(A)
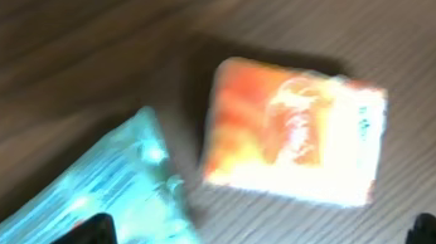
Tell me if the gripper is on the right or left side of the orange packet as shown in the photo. Left.
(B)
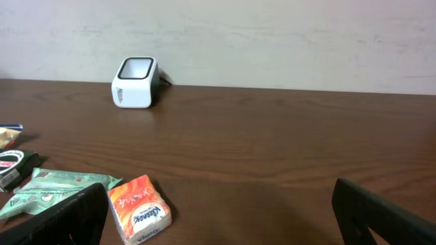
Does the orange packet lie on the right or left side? Left.
